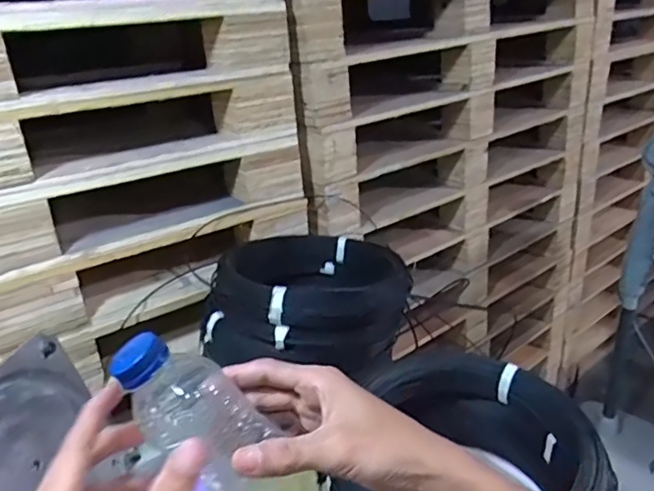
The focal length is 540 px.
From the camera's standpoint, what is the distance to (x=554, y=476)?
2.317 feet

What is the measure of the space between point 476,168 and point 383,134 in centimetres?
28.8

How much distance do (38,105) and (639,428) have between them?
1.95m

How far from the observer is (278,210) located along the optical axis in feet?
3.42

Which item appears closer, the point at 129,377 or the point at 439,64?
the point at 129,377

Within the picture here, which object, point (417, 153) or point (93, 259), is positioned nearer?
point (93, 259)

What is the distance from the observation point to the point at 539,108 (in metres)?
1.55

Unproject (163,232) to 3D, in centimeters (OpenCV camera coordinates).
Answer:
(-27.8, -2.3, 91.2)

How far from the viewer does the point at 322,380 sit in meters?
0.37

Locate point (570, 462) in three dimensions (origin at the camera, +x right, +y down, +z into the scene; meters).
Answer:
(0.304, 0.271, 0.675)

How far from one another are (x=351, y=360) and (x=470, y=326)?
86.0 centimetres

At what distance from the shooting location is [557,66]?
1.54 m

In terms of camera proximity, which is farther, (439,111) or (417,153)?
(439,111)

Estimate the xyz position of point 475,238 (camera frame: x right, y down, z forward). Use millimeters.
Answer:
(407, -19, 1479)

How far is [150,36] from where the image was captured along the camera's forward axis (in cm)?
125.5

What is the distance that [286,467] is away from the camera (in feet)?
1.06

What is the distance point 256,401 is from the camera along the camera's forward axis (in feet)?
1.26

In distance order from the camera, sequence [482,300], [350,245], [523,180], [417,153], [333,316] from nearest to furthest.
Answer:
[333,316] < [350,245] < [417,153] < [482,300] < [523,180]

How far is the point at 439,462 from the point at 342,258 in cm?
64.2

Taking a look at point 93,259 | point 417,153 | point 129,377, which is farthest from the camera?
point 417,153

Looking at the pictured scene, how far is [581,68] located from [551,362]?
1052mm

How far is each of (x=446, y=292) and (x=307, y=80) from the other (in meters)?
0.66

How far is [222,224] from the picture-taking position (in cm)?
98.3
